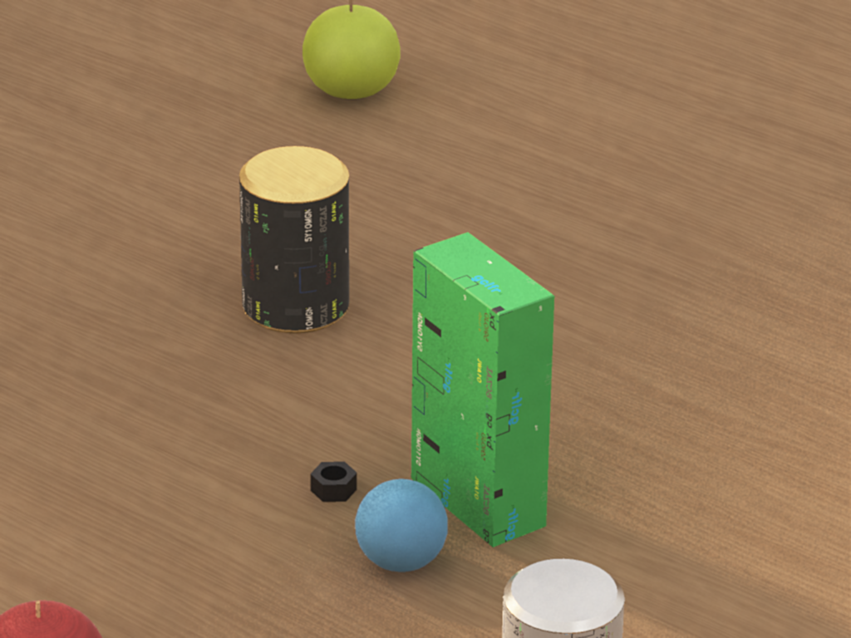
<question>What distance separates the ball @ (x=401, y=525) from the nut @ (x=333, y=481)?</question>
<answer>11 cm</answer>
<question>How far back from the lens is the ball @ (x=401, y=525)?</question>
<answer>196 cm</answer>
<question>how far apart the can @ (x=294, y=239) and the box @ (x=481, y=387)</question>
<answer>26 cm</answer>
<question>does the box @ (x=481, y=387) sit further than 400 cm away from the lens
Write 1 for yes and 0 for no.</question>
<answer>0</answer>
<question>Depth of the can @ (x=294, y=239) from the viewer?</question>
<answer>219 cm</answer>
